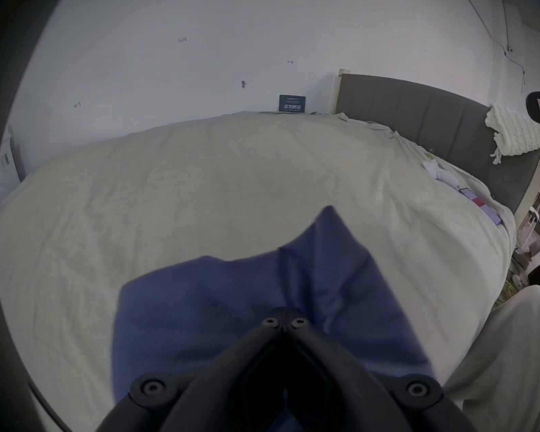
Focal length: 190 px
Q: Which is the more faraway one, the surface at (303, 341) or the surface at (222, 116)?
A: surface at (222, 116)
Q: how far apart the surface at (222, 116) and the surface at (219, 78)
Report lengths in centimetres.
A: 23.3
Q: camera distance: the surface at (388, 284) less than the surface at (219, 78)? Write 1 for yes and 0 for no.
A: 1
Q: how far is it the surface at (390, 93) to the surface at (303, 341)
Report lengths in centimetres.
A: 101.2
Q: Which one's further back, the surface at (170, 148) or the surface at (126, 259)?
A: surface at (170, 148)
